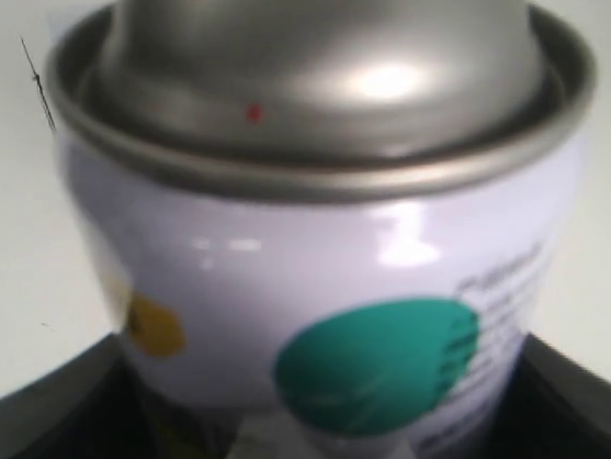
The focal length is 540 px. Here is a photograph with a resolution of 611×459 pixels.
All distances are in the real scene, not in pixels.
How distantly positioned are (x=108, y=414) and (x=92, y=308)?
0.780ft

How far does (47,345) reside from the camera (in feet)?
0.987

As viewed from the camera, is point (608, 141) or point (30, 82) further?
point (608, 141)

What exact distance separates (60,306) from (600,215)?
0.334 meters

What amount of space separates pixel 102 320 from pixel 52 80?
144 millimetres

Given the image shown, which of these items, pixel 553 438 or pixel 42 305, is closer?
pixel 553 438

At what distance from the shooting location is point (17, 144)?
1.046ft

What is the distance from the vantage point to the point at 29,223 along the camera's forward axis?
0.311m

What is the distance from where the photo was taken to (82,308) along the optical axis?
0.306 meters

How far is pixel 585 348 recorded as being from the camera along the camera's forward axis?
33.3 centimetres

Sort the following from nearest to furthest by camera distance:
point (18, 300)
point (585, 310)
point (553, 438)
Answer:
1. point (553, 438)
2. point (18, 300)
3. point (585, 310)

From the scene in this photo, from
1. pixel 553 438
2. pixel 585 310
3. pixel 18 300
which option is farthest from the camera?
pixel 585 310

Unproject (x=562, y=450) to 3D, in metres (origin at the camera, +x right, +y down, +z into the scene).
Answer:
(0.037, 0.032, 0.080)

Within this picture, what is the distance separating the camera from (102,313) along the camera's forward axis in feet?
1.008

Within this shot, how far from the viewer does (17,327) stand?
30.1cm

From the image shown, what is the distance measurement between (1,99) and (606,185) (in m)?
0.381

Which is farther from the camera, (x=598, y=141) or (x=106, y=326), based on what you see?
(x=598, y=141)

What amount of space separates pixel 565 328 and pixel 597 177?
0.103 m

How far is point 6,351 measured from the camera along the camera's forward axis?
0.298m

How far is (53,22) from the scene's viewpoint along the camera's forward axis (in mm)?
335

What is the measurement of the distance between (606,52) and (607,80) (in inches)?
0.85

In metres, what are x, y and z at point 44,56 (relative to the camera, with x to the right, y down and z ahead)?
(-0.158, -0.105, 0.329)

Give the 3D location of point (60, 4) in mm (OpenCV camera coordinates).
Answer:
(-152, -140, 337)
